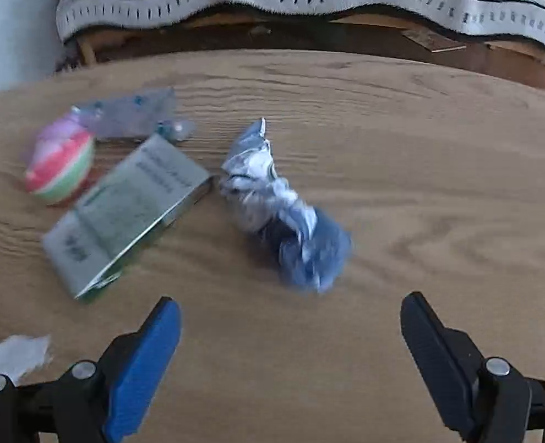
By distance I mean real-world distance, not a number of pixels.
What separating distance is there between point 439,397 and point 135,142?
0.23 m

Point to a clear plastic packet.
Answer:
(131,117)

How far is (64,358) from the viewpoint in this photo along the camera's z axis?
139 mm

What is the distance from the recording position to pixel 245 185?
0.532ft

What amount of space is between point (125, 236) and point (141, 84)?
18.5 centimetres

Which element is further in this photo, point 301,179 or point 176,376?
point 301,179

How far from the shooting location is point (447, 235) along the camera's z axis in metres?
0.16

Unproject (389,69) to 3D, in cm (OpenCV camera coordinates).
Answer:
(10.1, -13.3, 26.1)

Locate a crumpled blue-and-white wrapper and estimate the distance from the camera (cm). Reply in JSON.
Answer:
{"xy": [285, 211], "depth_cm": 13.7}

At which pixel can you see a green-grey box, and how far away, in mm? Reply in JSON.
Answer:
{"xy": [126, 211], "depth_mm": 173}

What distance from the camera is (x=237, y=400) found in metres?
0.13

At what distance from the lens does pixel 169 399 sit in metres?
0.13

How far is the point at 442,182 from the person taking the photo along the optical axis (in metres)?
0.18

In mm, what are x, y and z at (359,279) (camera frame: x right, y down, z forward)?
(41, 28, 153)

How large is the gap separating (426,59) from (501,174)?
123.4 cm

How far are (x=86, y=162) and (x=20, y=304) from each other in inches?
4.00

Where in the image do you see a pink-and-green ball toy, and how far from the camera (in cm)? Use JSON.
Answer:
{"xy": [63, 169], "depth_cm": 18.3}

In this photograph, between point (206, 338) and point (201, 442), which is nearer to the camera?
point (201, 442)

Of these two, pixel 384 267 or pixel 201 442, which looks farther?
pixel 384 267

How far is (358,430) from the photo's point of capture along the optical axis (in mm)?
114

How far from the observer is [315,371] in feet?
0.43
